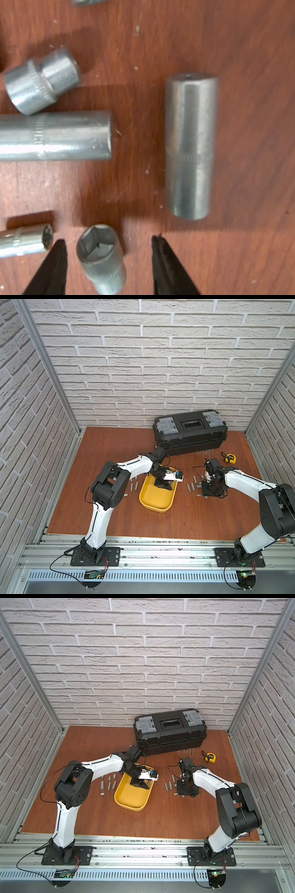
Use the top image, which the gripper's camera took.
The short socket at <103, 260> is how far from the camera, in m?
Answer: approximately 0.09 meters
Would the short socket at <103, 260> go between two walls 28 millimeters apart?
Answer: yep
